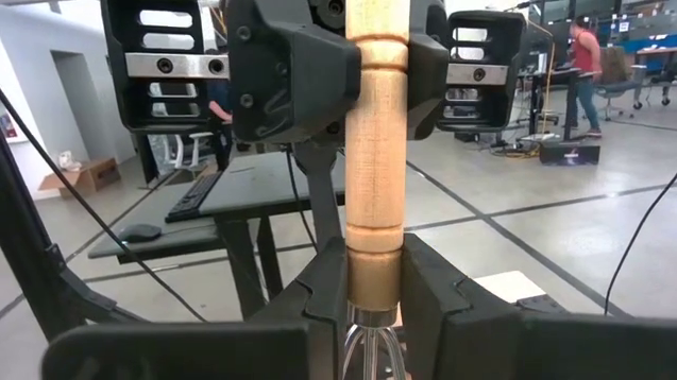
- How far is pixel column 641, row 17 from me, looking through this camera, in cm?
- Estimated at 523.4 cm.
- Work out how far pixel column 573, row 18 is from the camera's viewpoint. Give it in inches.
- About 161.2 in.
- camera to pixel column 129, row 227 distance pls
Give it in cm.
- About 99.8 cm.
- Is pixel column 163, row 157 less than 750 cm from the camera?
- yes
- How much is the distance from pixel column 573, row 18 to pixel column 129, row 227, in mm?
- roughly 5074 mm
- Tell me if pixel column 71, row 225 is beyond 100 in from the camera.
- yes
